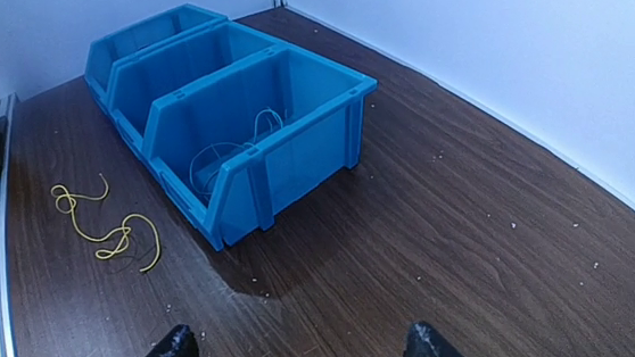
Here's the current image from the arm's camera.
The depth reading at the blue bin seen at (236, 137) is 51 cm.
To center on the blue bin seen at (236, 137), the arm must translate left.
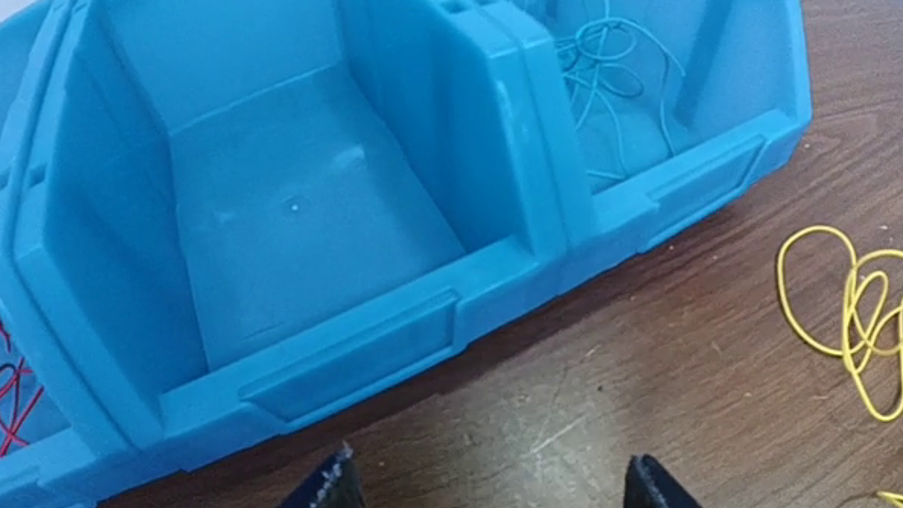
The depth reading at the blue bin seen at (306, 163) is 26 cm.
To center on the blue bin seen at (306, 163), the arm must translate left.
